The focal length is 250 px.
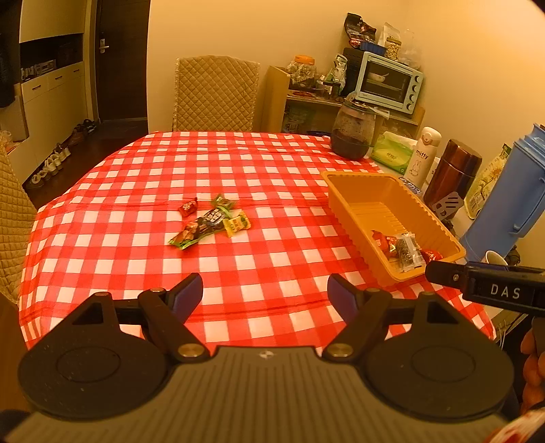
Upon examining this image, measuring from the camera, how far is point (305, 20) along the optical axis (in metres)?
1.152

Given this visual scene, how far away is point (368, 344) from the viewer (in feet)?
0.210

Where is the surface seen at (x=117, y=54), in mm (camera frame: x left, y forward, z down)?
(1726, 2152, -1877)

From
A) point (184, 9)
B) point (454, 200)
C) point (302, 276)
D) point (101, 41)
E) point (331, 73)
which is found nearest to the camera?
point (302, 276)

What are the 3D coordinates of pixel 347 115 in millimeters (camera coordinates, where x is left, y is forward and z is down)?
(-234, 661, -286)

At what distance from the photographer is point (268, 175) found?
57.5cm

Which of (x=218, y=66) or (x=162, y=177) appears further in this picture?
(x=218, y=66)

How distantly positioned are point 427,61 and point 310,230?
4.757 ft

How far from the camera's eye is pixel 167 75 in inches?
48.40

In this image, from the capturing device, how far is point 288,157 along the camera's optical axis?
0.663 m

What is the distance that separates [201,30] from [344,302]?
1511mm

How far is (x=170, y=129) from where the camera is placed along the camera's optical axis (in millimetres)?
1441

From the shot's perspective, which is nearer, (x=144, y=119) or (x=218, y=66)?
(x=218, y=66)

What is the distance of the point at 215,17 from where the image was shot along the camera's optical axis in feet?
3.523

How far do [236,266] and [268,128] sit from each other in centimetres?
113.6

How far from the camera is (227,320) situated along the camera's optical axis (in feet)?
0.966

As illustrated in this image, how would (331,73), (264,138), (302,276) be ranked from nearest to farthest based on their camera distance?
(302,276), (264,138), (331,73)

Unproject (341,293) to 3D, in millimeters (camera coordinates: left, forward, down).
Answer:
(-37, 115, 38)

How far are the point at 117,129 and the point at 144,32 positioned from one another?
1.177 m

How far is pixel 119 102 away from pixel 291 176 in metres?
2.974

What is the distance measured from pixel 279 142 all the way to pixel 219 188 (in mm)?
315

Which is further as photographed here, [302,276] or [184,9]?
[184,9]

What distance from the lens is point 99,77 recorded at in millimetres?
2266
